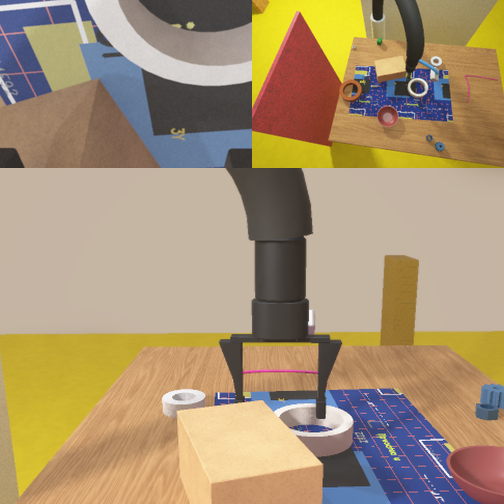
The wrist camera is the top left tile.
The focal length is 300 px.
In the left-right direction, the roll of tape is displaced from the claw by 1.6 inches right.
